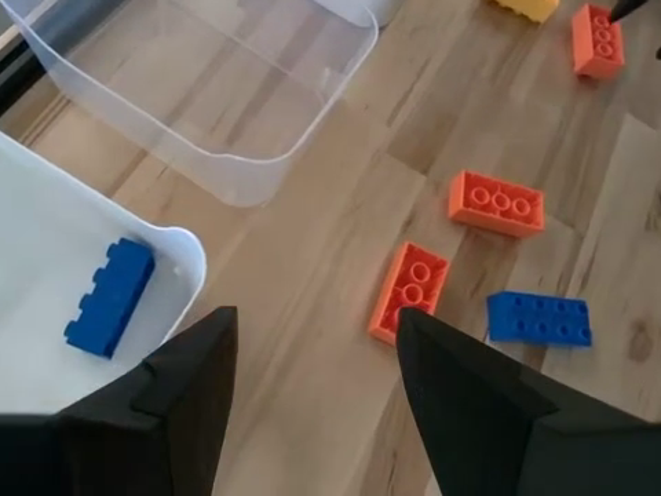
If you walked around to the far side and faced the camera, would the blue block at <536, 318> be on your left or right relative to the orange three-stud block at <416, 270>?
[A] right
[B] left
[B] left
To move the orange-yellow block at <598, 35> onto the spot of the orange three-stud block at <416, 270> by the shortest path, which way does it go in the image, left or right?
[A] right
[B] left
[B] left
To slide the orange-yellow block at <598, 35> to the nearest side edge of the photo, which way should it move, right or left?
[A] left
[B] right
[B] right
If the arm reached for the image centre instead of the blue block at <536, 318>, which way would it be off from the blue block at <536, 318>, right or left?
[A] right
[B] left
[B] left
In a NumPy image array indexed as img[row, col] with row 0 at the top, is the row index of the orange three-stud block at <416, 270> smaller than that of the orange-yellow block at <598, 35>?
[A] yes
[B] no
[B] no
